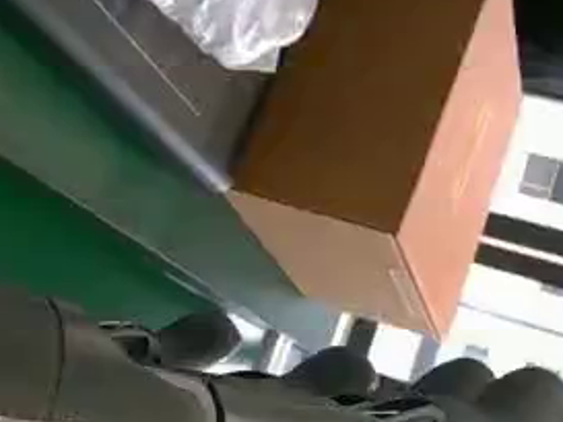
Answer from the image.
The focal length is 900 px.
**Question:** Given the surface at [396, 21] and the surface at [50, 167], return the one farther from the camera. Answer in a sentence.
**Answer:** Between the surface at [396, 21] and the surface at [50, 167], the object deeper in the scene is the surface at [396, 21].

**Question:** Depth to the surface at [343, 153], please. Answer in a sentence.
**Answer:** The surface at [343, 153] sits 517 millimeters from the camera.

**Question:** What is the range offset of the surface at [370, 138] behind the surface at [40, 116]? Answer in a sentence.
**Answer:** The camera's distance to the surface at [370, 138] is greater than its distance to the surface at [40, 116] by 147 millimeters.

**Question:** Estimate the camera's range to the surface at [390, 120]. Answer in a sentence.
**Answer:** The camera is separated from the surface at [390, 120] by 516 millimeters.

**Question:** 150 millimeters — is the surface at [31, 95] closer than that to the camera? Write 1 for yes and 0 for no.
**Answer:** 0

